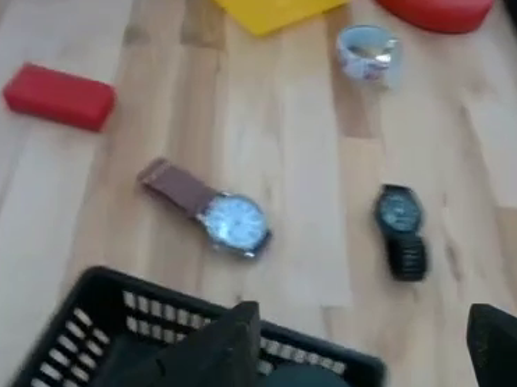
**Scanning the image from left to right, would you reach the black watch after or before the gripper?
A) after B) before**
A

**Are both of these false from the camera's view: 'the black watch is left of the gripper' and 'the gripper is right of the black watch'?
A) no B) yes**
B

